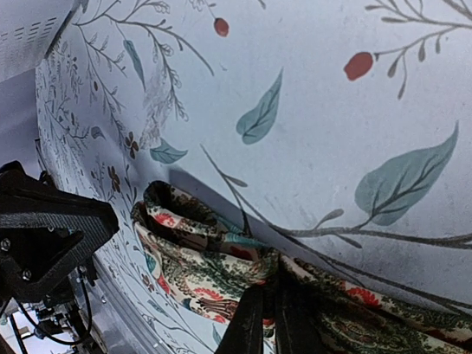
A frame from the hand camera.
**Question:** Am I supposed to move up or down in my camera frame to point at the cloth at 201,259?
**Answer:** up

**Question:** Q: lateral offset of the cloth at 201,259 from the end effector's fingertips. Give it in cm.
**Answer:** left by 2.3

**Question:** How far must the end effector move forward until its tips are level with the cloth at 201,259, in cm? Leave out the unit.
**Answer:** 0.6

